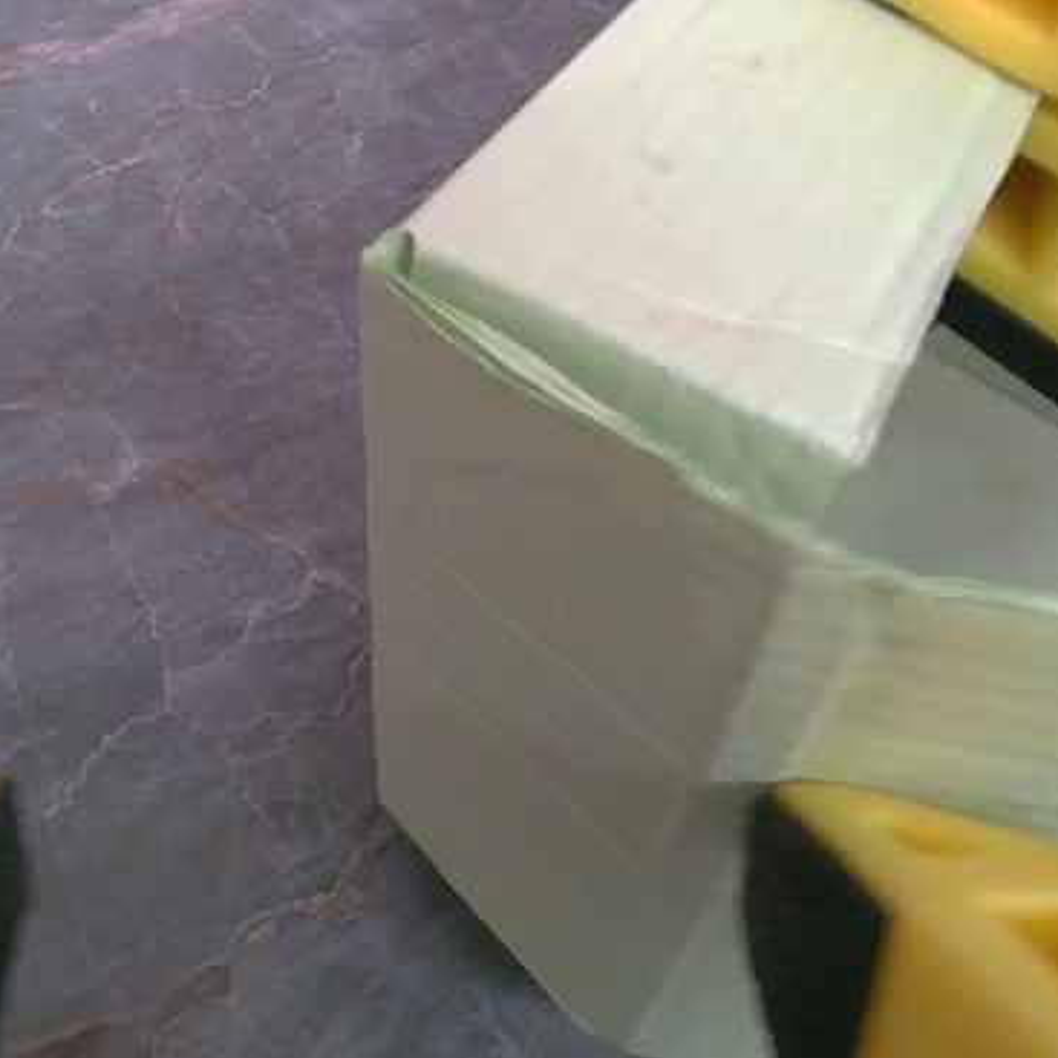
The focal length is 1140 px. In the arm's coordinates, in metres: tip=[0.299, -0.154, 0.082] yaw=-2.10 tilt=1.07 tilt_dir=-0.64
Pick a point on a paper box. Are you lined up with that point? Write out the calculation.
Paper box: at (618, 586)
Where the gripper would land if lowered vertically: (289, 977)
Offset right in the picture ~ 0.014 m
Offset up in the picture ~ 0.014 m
Picture right, in the arm's axes = (cos(yaw), sin(yaw)) = (cos(-2.10), sin(-2.10)) = (-0.505, -0.863)
Picture up, in the arm's axes = (-sin(yaw), cos(yaw)) = (0.863, -0.505)
Move = offset right * picture right + offset up * picture up = 0.014 * (-0.505, -0.863) + 0.014 * (0.863, -0.505) = (0.005, -0.019) m
New position = tip + move = (0.299, -0.154) + (0.005, -0.019) = (0.304, -0.173) m
Distance to move = sqrt(0.005**2 + (-0.019)**2) = 0.01965 m
Lined up (within 0.02 m)? 0.01965 < 0.02, so yes
